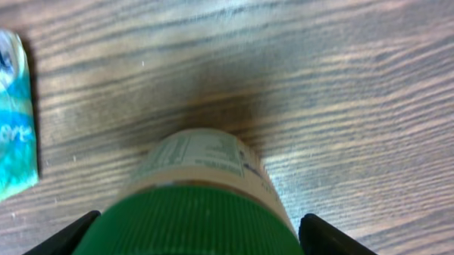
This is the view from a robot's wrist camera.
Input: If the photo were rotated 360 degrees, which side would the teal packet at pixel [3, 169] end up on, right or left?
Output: left
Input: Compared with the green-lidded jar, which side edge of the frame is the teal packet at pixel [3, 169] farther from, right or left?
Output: right
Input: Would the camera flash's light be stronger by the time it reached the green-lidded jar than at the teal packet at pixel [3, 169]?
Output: yes
